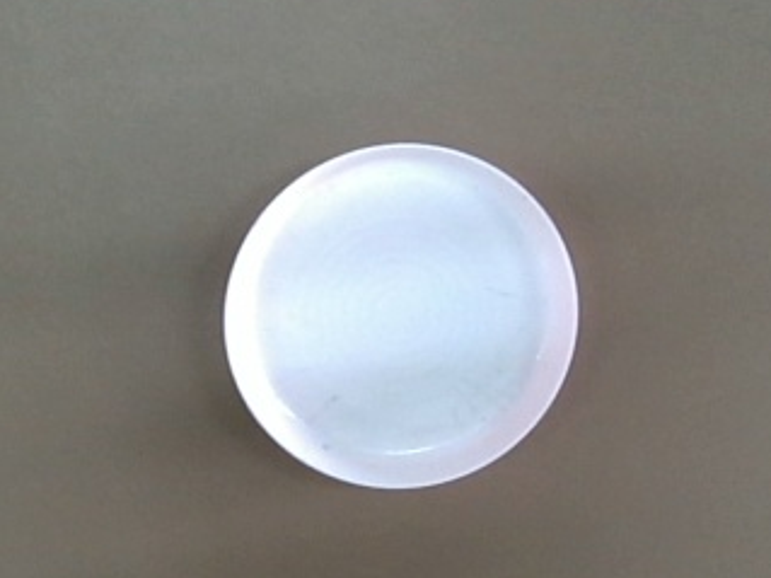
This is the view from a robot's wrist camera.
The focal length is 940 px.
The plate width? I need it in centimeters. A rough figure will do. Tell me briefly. It measures about 18 centimetres.
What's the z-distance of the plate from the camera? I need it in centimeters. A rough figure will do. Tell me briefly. Roughly 50 centimetres from the viewpoint.
